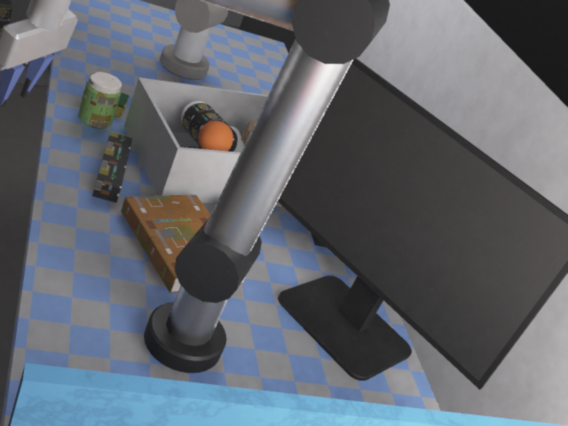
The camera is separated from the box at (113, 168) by one hundred forty-two centimetres.
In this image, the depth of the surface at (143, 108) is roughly one hundred fifty-four centimetres.
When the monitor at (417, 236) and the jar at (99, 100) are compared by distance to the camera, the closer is the monitor.
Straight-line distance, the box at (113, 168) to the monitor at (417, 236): fifty-nine centimetres.
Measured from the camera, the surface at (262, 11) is eighty-six centimetres away.
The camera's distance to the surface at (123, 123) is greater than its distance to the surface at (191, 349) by fifty-two centimetres.
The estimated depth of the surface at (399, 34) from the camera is two hundred ten centimetres.
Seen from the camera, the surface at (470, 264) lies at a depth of one hundred fifteen centimetres.
